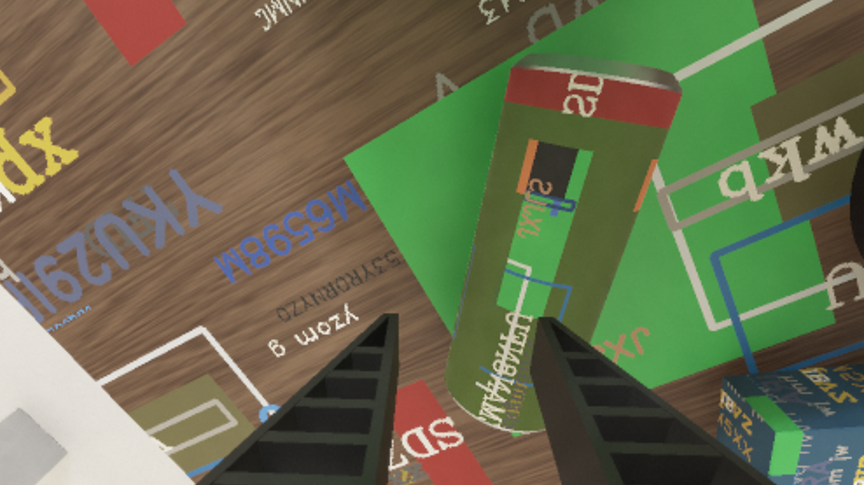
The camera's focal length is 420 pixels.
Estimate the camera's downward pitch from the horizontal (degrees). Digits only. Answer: 70
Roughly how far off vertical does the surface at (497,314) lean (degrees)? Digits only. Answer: 54
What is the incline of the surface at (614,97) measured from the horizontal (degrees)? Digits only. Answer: 1
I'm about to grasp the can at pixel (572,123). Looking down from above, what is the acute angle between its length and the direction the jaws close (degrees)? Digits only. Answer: 82
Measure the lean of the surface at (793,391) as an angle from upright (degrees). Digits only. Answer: 0
